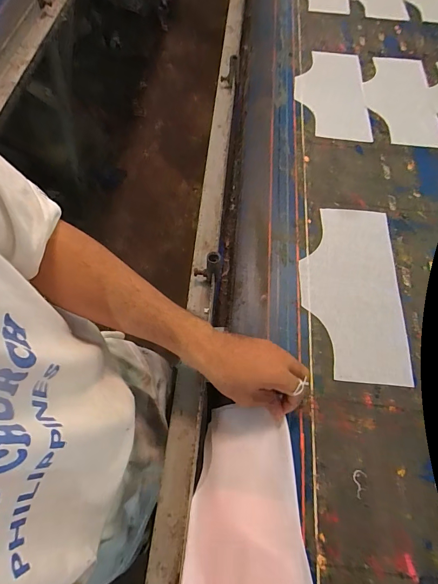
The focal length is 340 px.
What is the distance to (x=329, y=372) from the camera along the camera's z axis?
18.80 inches

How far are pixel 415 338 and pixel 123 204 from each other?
1.43 m

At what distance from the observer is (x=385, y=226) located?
589mm

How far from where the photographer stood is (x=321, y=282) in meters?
0.54

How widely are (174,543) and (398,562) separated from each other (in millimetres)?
254

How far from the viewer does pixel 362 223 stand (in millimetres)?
591

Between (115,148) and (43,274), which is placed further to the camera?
(115,148)

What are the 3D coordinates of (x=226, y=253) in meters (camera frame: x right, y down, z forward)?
(0.015, -0.072, 0.648)

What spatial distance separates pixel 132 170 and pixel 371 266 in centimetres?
144.6

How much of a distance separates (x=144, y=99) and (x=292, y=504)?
211.8 cm

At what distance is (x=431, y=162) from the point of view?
662 millimetres

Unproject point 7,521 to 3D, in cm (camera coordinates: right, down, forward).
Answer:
(-15.2, 16.5, 24.6)

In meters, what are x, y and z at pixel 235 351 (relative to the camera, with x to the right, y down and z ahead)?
(0.019, 0.069, 0.401)

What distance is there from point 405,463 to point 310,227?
0.37m

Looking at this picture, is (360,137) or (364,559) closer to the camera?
(364,559)

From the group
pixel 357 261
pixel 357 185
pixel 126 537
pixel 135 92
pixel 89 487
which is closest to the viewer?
pixel 89 487

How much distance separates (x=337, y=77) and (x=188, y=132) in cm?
132.4

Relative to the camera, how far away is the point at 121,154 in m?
2.03

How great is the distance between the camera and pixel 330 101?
738mm

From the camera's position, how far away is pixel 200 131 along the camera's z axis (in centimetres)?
194.3

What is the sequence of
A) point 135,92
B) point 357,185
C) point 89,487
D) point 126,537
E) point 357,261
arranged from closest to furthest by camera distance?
point 89,487, point 126,537, point 357,261, point 357,185, point 135,92

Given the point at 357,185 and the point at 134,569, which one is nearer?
the point at 357,185

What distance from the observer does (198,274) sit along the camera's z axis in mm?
541
